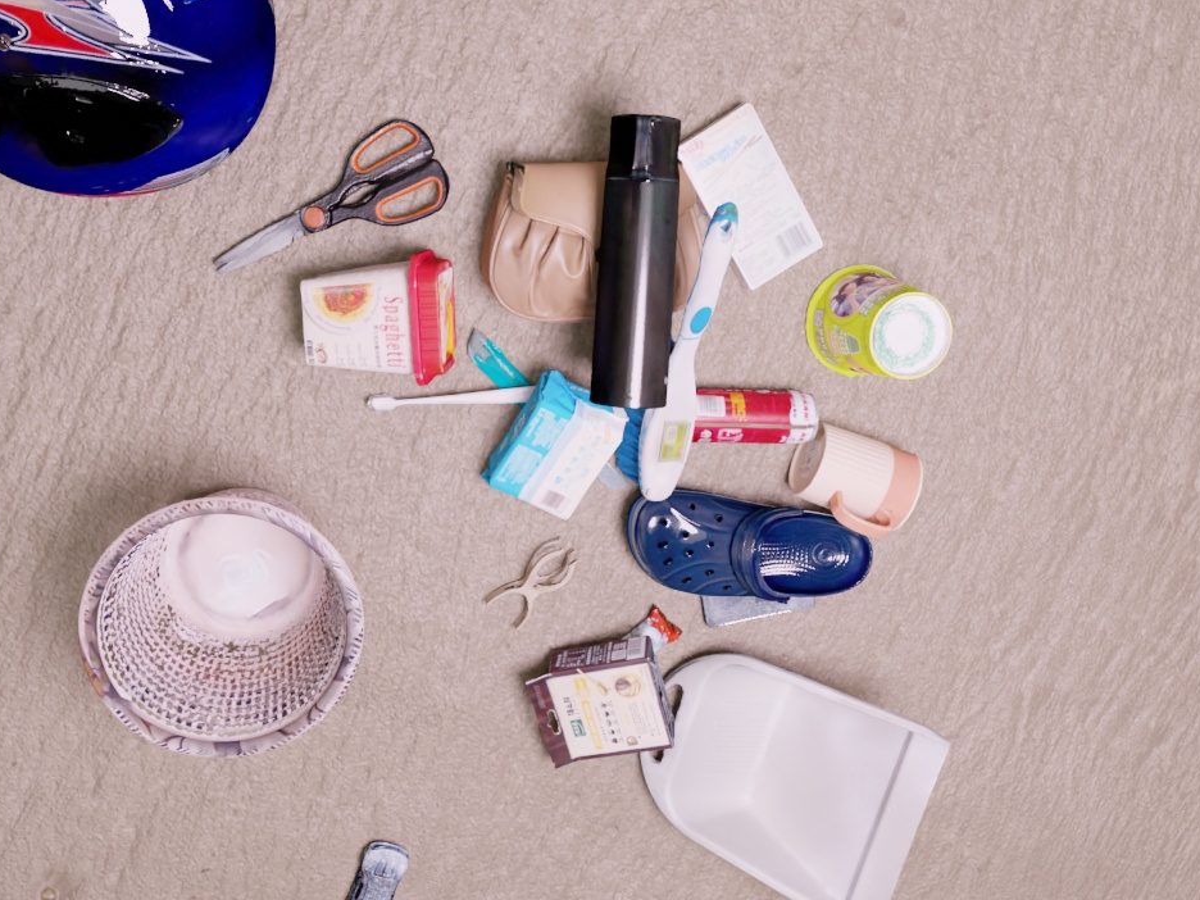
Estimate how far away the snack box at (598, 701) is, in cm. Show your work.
Edges: (534, 711), (665, 690)
Physical size parallel to the image plane: about 13.4 cm
Size in the image = sqrt((665 - 534)^2 + (711 - 690)^2) = 133 px
Focal length: about 1180 px
Depth = focal length * physical size / size in the image = 1180 * 13.4 / 133 = 118.9 cm
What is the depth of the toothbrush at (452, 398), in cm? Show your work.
Edges: (366, 405), (531, 394)
Physical size parallel to the image plane: about 15.8 cm
Size in the image = sqrt((531 - 366)^2 + (405 - 394)^2) = 165 px
Depth = focal length * physical size / size in the image = 1180 * 15.8 / 165 = 113.0 cm
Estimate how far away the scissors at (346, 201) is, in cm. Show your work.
Edges: (214, 263), (433, 153)
Physical size parallel to the image plane: about 22.3 cm
Size in the image = sqrt((433 - 214)^2 + (263 - 153)^2) = 245 px
Depth = focal length * physical size / size in the image = 1180 * 22.3 / 245 = 107.4 cm
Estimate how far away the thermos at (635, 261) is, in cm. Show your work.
Edges: (644, 114), (627, 408)
Physical size parallel to the image plane: about 24.9 cm
Size in the image = sqrt((644 - 627)^2 + (408 - 114)^2) = 294 px
Depth = focal length * physical size / size in the image = 1180 * 24.9 / 294 = 99.9 cm
